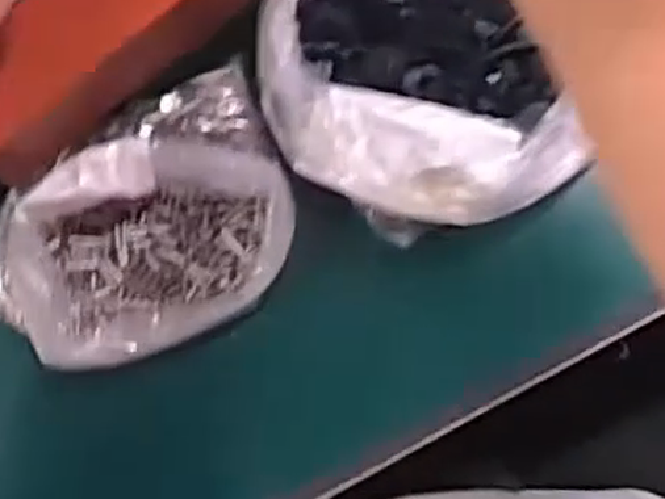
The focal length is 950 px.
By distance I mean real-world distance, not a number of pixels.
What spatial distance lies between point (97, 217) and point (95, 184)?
3.0cm

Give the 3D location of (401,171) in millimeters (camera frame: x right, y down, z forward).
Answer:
(28, -32, 388)

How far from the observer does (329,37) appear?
0.41 metres

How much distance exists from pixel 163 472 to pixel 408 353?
0.12 m

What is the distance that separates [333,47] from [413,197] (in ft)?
0.25

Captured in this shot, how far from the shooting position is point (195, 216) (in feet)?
1.38

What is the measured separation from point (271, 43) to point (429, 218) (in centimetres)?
10.2

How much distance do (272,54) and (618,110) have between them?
0.635ft

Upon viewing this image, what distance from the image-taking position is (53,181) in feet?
1.30

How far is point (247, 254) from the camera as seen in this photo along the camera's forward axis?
16.32 inches

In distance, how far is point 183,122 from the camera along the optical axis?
1.376 ft

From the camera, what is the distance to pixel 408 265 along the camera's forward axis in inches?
16.05

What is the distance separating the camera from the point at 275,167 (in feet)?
1.34

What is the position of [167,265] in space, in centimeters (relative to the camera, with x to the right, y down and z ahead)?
(-7.3, 0.7, 41.8)

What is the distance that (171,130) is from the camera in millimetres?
419

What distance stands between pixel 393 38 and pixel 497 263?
10.7cm

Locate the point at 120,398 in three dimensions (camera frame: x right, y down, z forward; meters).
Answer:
(-0.093, 0.065, 0.414)

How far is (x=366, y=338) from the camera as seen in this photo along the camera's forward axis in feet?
1.34
